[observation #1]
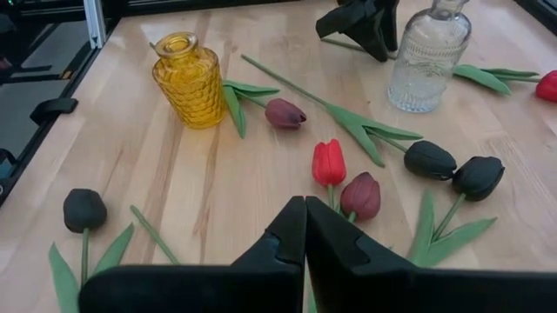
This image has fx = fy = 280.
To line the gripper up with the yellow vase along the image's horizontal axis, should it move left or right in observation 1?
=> Left
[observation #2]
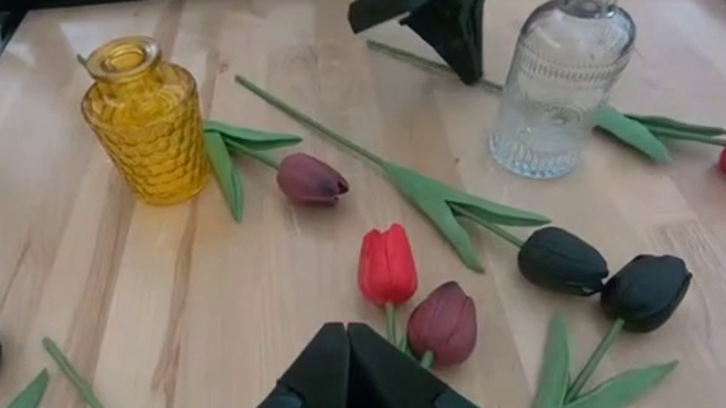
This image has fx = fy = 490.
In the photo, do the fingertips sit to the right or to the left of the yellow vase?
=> Right
